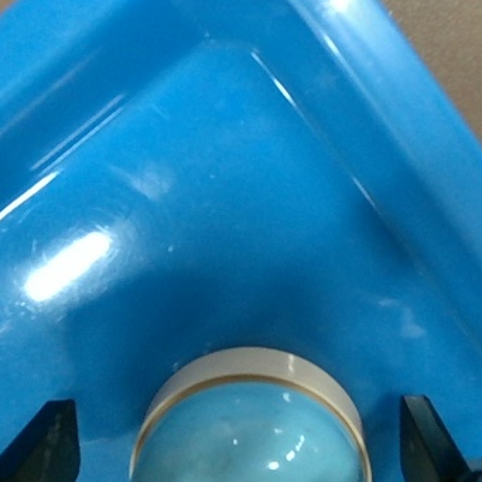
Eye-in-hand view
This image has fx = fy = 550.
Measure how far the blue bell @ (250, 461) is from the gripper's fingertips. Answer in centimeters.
4.7 centimeters
